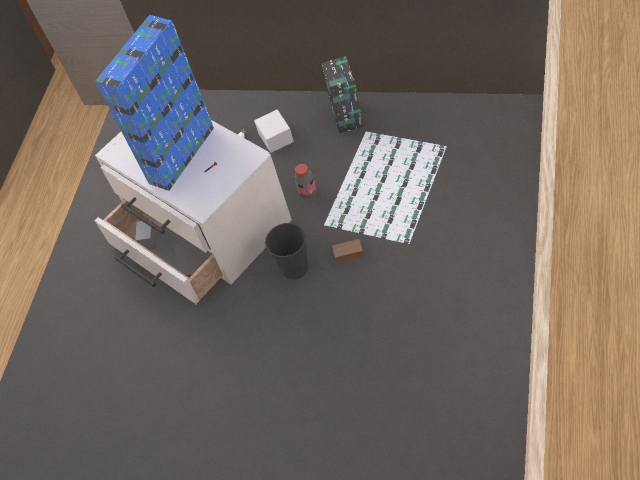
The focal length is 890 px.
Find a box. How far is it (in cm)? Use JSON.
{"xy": [274, 131], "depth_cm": 221.1}
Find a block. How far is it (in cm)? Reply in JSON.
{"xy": [347, 250], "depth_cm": 200.9}
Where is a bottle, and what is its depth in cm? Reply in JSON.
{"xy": [304, 181], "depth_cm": 209.0}
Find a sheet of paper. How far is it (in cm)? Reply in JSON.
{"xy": [386, 187], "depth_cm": 212.1}
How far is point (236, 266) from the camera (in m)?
2.02
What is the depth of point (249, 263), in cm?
205.6
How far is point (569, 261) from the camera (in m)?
2.75
